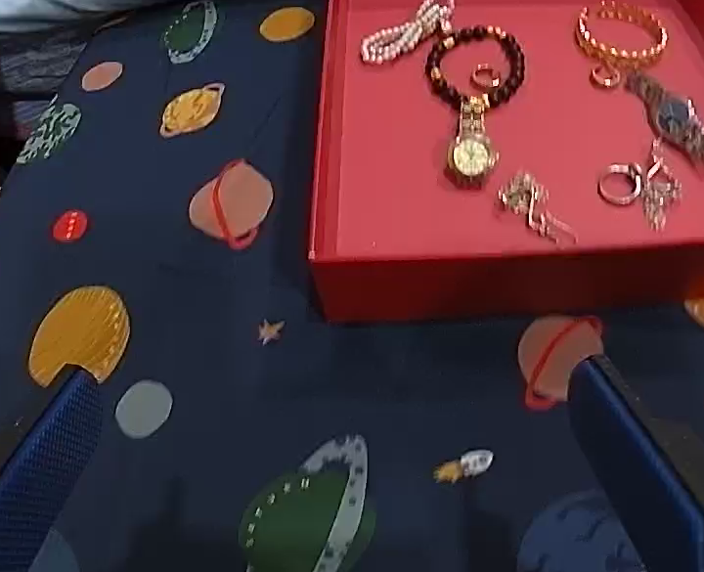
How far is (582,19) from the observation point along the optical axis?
0.317 meters

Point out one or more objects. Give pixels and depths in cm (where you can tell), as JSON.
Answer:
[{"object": "steel watch", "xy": [682, 124], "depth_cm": 26.4}, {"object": "gold watch", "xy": [469, 151], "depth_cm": 26.7}, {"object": "pearl bracelet", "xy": [409, 28]}, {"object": "gold cuff bangle", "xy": [621, 33]}, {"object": "navy planet-print cloth", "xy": [330, 437], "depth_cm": 22.0}, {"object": "shallow red box", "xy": [575, 276], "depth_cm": 20.8}]

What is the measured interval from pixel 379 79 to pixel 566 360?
0.182m

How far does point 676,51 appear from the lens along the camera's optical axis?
0.309 metres

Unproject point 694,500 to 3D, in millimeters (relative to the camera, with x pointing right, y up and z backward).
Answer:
(48, -32, -72)

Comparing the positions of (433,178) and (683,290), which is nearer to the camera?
(683,290)

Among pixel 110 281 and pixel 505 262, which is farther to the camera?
pixel 110 281

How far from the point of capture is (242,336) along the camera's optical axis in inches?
9.61

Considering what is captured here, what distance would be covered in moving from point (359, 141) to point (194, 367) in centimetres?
13.6

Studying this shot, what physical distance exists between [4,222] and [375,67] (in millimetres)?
226

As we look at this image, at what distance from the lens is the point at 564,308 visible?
23.0 centimetres

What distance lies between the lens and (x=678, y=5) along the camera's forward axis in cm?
33.2

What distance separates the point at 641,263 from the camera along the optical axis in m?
0.201

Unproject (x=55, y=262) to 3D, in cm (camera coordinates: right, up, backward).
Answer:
(-14.6, 0.8, -27.3)

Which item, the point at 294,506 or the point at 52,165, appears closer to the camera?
the point at 294,506

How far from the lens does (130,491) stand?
0.697 feet

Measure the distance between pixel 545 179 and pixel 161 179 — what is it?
19.0cm

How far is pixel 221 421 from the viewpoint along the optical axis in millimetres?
226
